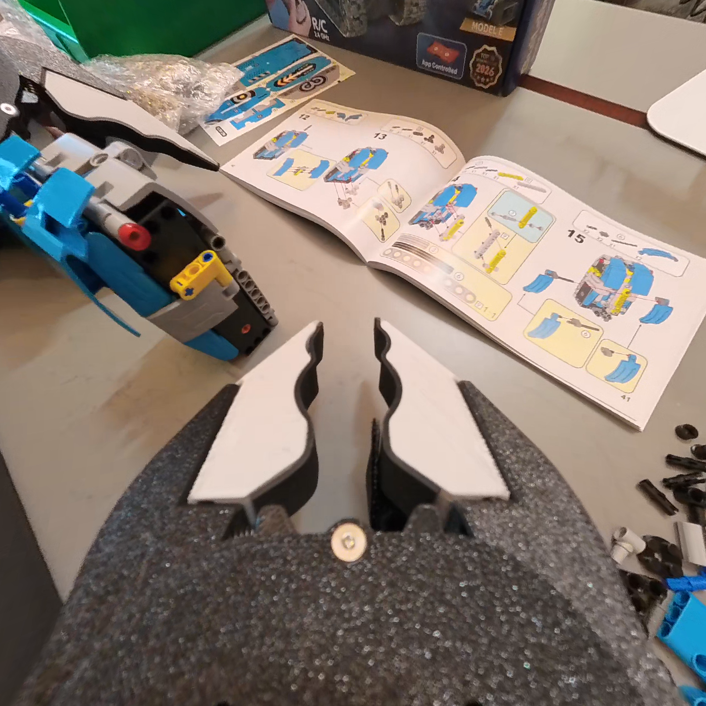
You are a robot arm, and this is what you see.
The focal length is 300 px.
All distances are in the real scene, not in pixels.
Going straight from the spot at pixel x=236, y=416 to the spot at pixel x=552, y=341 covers 18.0 centimeters.
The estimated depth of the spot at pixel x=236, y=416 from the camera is 8.2 centimeters.
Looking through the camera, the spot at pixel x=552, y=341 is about 17.7 centimeters away.
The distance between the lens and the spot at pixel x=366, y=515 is 15.3 centimeters.
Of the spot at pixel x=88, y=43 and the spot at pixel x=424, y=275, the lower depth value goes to the spot at pixel x=424, y=275.
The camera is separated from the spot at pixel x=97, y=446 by 18.2 centimeters.
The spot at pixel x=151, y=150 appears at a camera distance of 22.7 centimeters.
